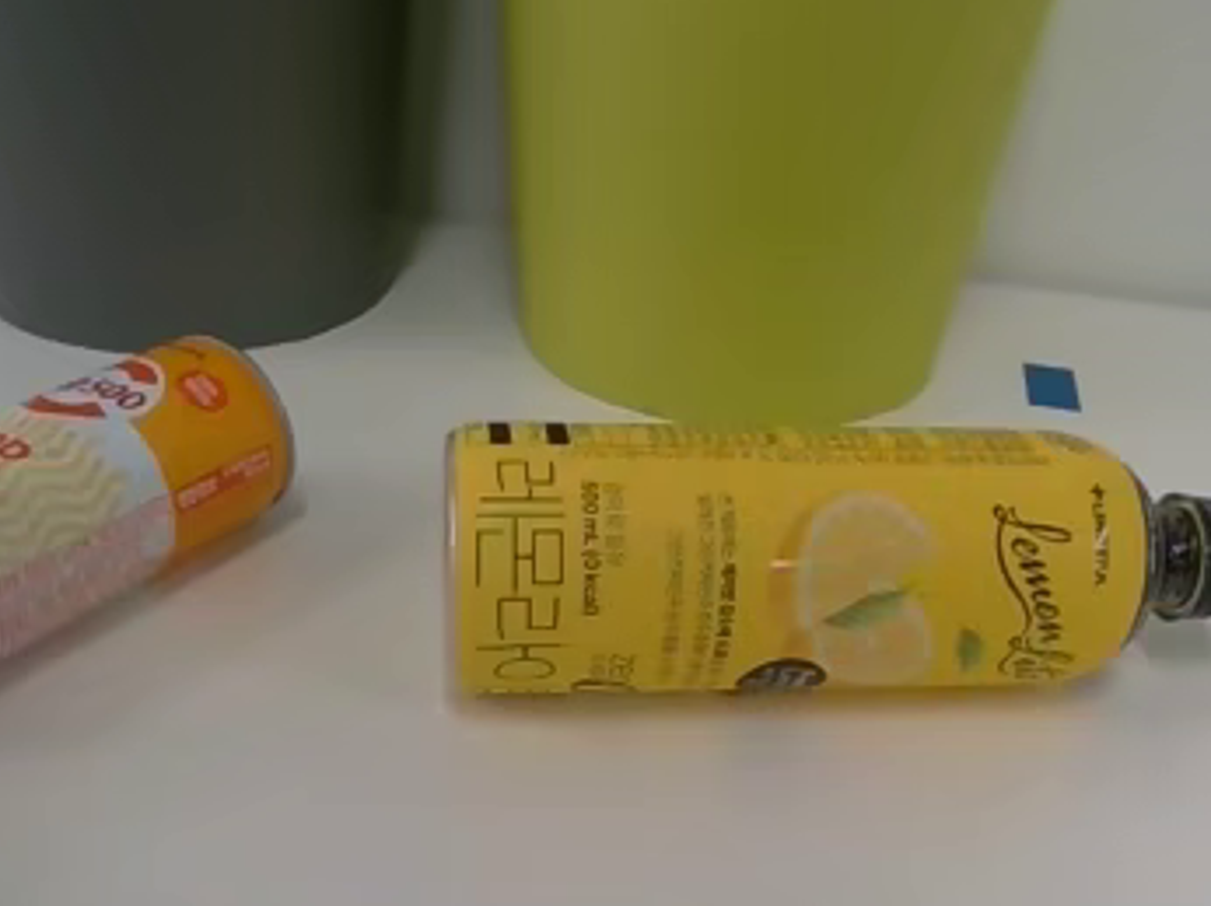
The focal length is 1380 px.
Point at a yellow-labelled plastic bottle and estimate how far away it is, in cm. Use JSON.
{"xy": [551, 561], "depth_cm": 29.8}
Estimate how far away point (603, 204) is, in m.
0.431
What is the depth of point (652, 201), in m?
0.421
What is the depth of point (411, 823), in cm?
30.0
